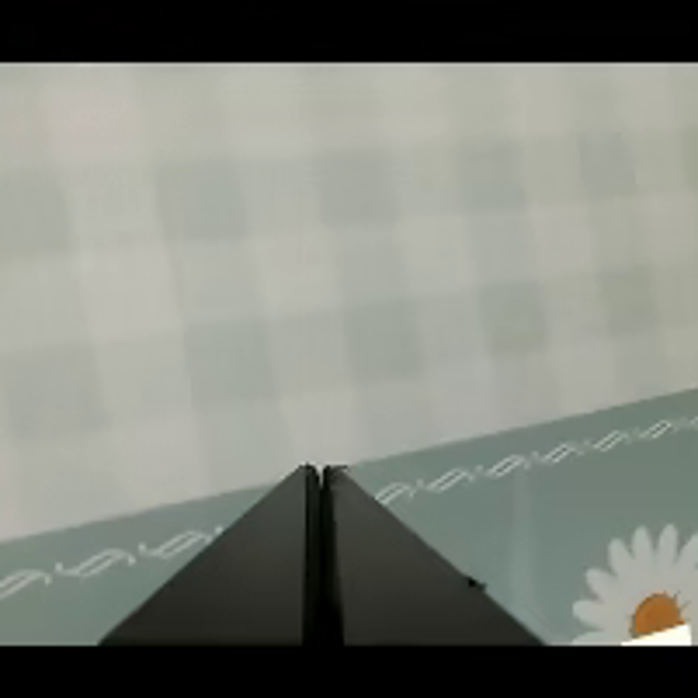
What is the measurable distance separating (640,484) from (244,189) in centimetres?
27.7

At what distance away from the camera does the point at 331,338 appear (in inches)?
15.78

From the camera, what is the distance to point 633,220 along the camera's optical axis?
482 mm

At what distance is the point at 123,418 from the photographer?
0.358 meters

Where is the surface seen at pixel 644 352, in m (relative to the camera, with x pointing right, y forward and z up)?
(0.169, 0.482, -0.002)

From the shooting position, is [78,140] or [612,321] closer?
[78,140]

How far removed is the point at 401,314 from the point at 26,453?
0.612ft

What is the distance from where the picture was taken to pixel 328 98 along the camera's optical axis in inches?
15.85

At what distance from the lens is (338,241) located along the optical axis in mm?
405

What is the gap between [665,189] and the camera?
0.492m

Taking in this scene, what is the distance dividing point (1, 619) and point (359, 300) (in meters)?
0.212

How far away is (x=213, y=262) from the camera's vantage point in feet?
1.240

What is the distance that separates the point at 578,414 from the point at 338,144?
196mm

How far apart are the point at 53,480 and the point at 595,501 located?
286 mm

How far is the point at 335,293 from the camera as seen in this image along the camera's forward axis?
1.322 feet

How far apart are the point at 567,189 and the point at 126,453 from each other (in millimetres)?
274

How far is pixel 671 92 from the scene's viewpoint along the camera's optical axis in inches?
19.52

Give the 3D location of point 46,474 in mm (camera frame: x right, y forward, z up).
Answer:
(-126, 344, -52)

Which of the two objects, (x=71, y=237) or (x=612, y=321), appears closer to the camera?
(x=71, y=237)

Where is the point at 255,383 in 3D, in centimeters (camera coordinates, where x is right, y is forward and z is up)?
(-4.3, 38.4, -1.6)
